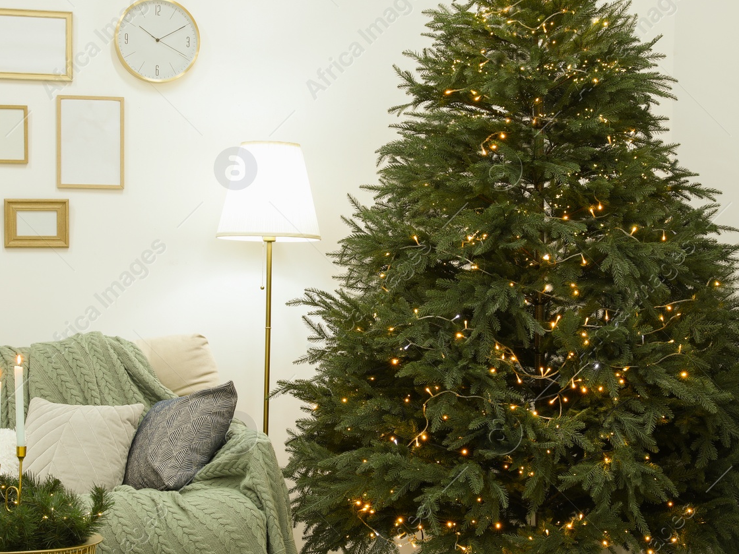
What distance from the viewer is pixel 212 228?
3.32m

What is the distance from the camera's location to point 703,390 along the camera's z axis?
2.25 metres

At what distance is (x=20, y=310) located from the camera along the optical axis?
3.17 meters

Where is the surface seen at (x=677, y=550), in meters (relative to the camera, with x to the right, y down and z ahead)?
(0.86, 0.76, 2.35)

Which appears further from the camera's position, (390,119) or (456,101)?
(390,119)

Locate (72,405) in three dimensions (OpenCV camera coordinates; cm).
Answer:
(-95, 41, 270)

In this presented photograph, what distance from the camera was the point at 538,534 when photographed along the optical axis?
2317mm

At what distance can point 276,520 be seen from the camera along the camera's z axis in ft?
7.95

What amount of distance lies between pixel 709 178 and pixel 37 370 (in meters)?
2.60

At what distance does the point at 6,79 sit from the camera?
317cm

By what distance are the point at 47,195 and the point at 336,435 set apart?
4.88 feet

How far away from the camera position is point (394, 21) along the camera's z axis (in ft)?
11.2

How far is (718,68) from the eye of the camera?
336cm

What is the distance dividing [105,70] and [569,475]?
2.26 metres

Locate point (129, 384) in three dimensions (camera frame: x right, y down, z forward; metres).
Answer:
(-0.80, 0.36, 2.84)

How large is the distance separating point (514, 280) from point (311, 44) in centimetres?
148

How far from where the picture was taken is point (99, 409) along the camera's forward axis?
8.71ft

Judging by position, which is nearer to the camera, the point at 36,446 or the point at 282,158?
the point at 36,446

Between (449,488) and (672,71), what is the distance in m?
2.17

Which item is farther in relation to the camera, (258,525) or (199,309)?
(199,309)

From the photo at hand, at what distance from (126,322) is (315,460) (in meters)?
1.10
